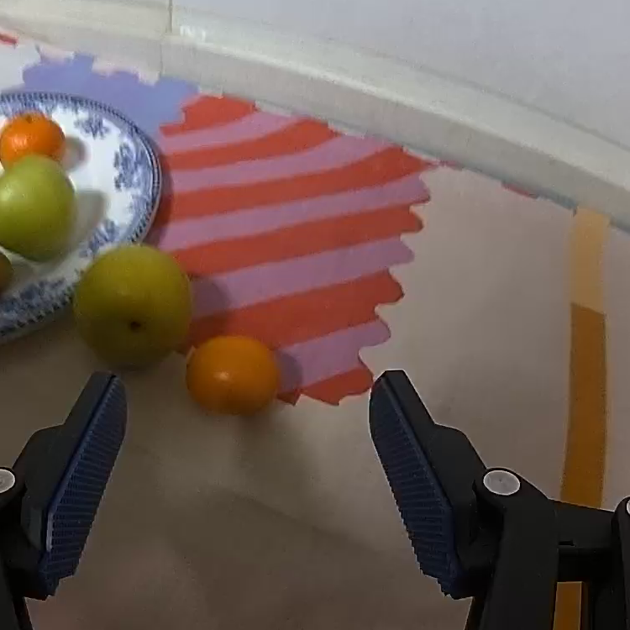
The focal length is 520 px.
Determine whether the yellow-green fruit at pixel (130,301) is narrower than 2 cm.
no

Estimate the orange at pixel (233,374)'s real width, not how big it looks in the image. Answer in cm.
3.5 cm

